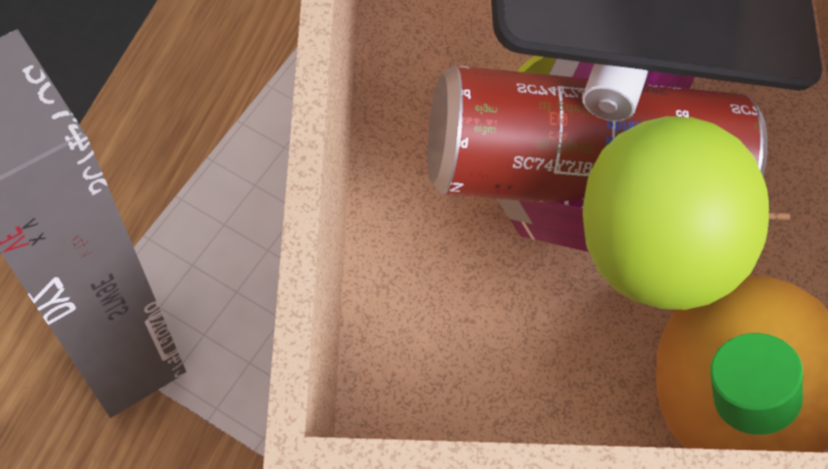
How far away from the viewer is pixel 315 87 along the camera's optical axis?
393mm

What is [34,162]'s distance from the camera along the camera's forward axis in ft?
1.116

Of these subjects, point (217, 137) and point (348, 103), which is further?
point (217, 137)

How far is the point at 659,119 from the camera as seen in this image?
44.2cm

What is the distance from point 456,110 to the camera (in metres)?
0.467

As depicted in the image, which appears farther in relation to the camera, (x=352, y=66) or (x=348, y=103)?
(x=352, y=66)

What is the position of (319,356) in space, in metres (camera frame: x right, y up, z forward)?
(-0.031, -0.040, 0.397)

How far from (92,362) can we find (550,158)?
7.70 inches

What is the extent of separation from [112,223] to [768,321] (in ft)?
0.803

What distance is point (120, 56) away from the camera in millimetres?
1325

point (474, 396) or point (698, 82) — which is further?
point (698, 82)

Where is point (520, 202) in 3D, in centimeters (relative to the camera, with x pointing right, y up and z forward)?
(4.6, 1.4, 50.8)

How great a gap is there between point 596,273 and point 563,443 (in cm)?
8.3

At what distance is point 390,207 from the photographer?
0.563 m

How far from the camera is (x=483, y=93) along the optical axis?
0.471 m

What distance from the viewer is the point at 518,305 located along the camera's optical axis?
1.778 ft

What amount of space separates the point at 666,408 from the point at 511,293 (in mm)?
96

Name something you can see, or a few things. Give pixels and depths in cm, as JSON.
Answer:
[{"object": "box", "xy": [74, 241], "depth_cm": 38.6}]
